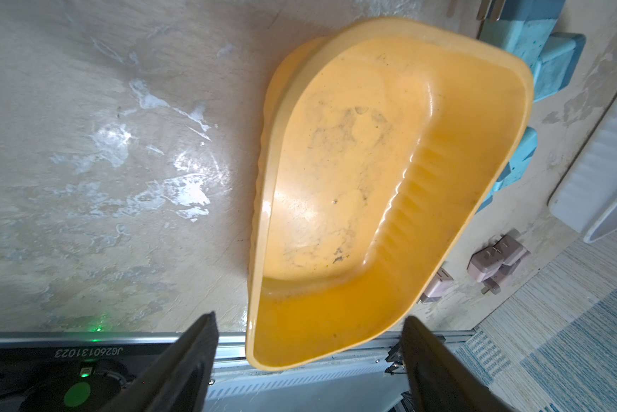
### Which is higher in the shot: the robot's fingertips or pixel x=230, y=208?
Pixel x=230, y=208

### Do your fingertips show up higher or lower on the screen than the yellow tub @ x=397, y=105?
Lower

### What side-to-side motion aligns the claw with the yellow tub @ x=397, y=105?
62 mm to the right

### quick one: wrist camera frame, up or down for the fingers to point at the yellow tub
Up

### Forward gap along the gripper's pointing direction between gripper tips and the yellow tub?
125 mm

